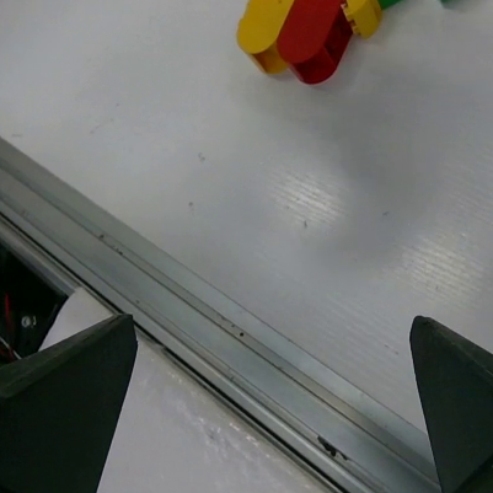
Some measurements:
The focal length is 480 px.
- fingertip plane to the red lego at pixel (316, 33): 26 centimeters
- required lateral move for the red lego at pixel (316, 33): Right
